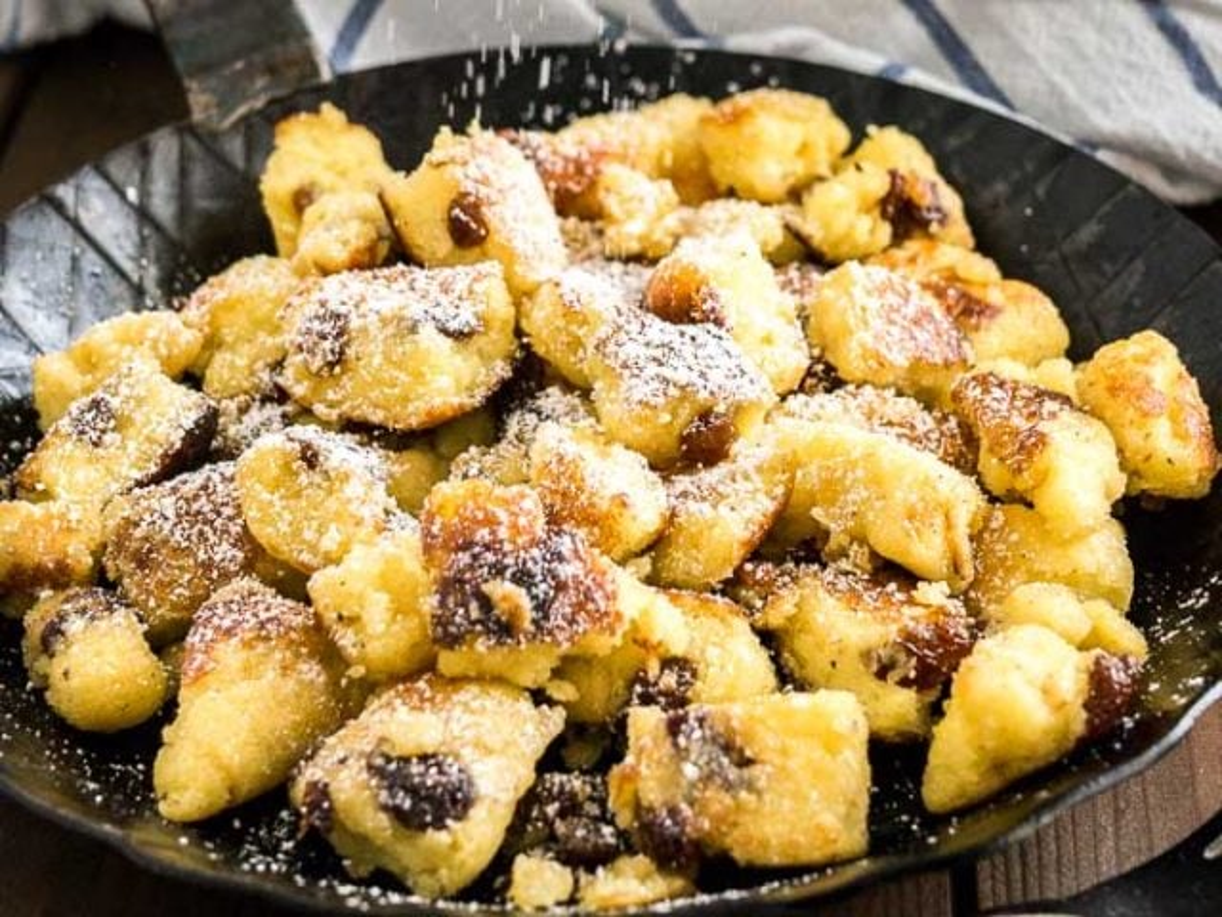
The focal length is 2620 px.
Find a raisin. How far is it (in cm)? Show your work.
Pixel: (422, 789)
Endpoints: (369, 774), (474, 803)
Apparent size = √((474 − 369)² + (803 − 774)²) = 109 px
Actual size ≈ 1.9 cm
Depth = focal length × actual size / apparent size = 2620 × 1.9 / 109 = 45.7 cm
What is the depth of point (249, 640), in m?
0.490
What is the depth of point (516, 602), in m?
0.465
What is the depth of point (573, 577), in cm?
47.3
